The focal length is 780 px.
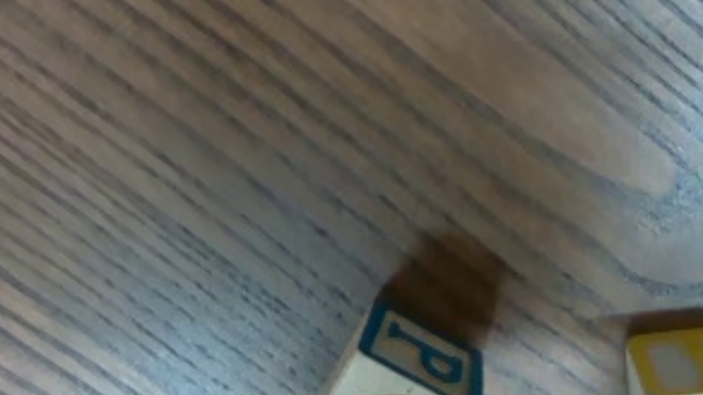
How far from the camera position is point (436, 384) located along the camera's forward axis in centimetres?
16.0

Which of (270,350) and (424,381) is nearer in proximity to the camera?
(424,381)

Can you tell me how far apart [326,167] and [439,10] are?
0.043 meters

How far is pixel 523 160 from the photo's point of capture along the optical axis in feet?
0.565

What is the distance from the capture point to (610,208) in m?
0.171

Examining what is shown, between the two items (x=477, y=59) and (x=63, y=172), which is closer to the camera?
(x=477, y=59)

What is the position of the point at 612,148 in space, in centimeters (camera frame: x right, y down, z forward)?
(5.8, -1.1, 16.8)

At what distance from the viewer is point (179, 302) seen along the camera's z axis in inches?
7.71

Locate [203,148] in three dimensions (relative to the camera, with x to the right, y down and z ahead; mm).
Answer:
(-33, -11, 185)

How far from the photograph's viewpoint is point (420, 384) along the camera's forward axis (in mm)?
158

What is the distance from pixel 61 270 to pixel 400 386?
0.303 ft

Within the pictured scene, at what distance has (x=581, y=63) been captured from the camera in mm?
165

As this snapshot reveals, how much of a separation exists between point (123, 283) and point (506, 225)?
9.4 centimetres

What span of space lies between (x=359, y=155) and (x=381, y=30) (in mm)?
28

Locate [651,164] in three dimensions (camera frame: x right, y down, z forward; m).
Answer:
(0.066, -0.007, 0.167)

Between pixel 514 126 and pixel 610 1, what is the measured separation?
33mm

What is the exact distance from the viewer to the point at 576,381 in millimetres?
183

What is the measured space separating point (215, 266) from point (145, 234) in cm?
1.8

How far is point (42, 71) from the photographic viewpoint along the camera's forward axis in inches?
7.38

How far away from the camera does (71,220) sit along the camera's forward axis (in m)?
0.195

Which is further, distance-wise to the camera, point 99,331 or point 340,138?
point 99,331
